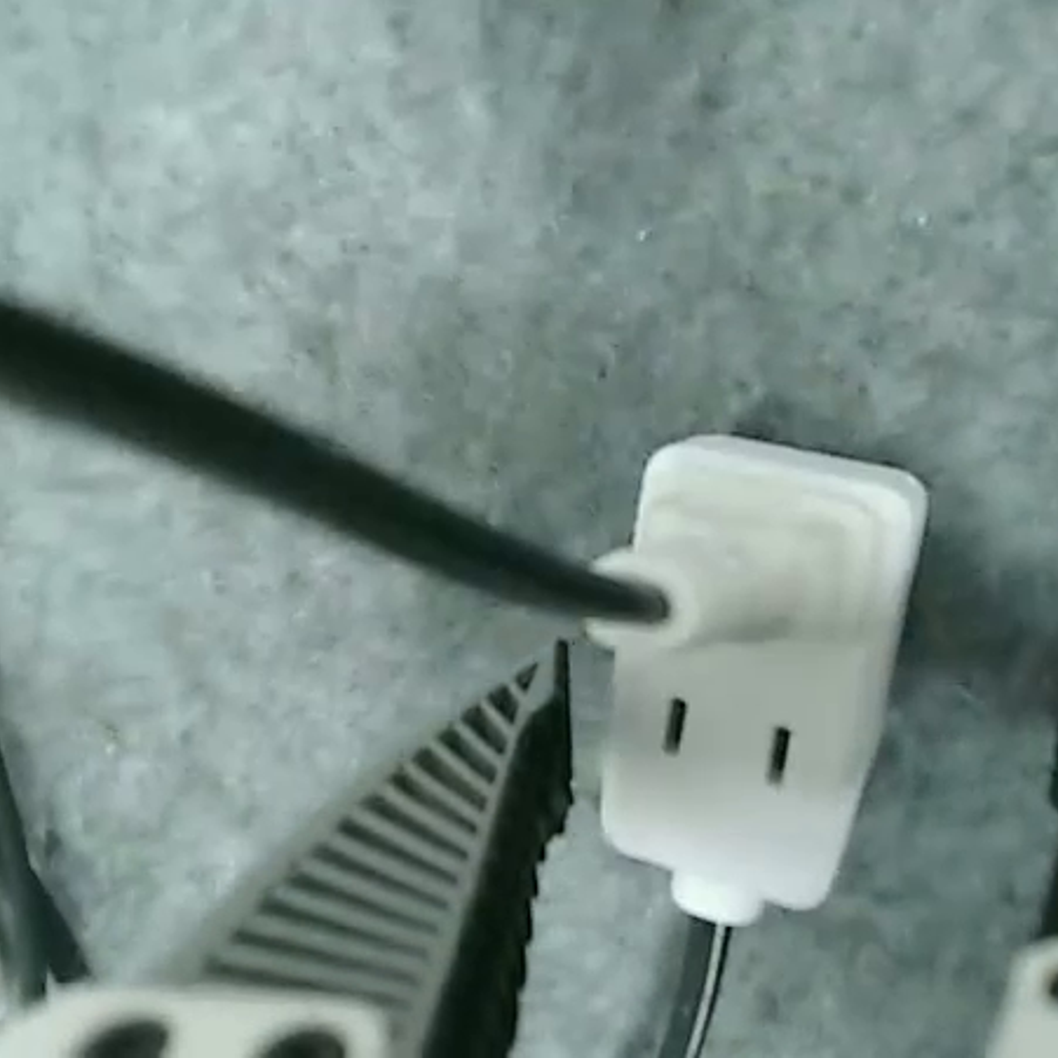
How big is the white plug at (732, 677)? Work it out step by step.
Physical span: about 5.1 cm
Endpoints: (683, 908), (781, 449)
Apparent span = sqrt((781 - 683)^2 + (908 - 449)^2) = 469 px
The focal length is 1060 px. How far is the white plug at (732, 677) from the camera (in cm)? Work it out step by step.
Depth = focal length * physical span / apparent span = 1060 * 5.1 / 469 = 11.5 cm
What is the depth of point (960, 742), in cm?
11.9
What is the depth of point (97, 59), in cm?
13.4
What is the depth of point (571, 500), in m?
0.13
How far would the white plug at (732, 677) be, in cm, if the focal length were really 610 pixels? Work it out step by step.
Depth = focal length * physical span / apparent span = 610 * 5.1 / 469 = 6.6 cm
